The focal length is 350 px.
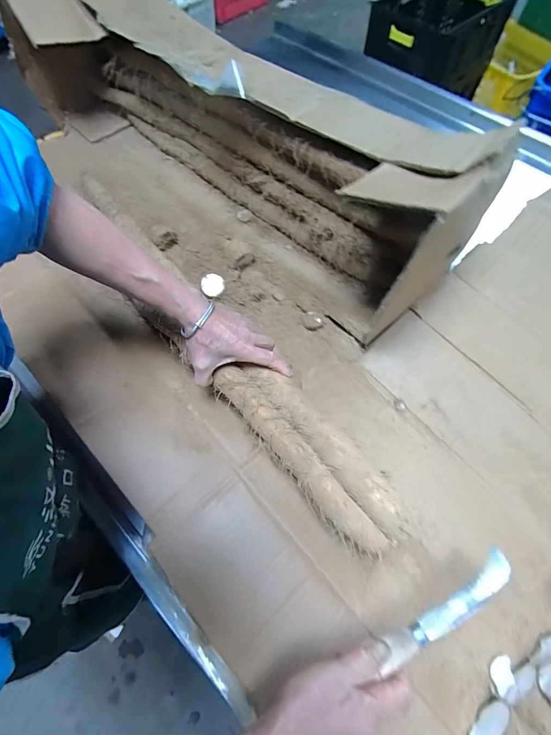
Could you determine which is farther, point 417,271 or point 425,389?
point 425,389

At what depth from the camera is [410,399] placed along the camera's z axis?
529mm

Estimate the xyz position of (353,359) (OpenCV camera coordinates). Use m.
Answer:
(0.123, -0.015, 0.551)

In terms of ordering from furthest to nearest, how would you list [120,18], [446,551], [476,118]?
[476,118] > [120,18] > [446,551]

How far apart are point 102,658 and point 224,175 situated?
4.258 ft

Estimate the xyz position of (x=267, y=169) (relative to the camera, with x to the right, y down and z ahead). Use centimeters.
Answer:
(-1.4, -34.4, 58.9)

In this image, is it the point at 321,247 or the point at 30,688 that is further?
the point at 30,688

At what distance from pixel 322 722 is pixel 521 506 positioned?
361 mm

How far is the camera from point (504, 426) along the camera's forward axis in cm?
50.5

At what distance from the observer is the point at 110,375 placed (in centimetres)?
50.5

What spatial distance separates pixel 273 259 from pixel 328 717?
1.904 ft

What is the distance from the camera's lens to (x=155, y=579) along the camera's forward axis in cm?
41.1

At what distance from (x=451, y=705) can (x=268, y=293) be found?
555 millimetres

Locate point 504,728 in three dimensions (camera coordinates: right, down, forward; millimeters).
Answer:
(214, 337, 347)

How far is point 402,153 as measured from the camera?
491 mm

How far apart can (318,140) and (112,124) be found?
571 mm

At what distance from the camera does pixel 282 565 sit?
0.417 metres

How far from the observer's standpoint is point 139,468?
0.456 meters

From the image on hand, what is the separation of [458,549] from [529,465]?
160mm

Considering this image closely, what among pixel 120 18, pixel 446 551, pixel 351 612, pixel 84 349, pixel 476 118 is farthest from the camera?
pixel 476 118

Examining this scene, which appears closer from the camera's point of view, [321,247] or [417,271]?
[417,271]

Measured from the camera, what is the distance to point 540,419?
20.00 inches

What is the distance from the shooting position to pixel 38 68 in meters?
0.662
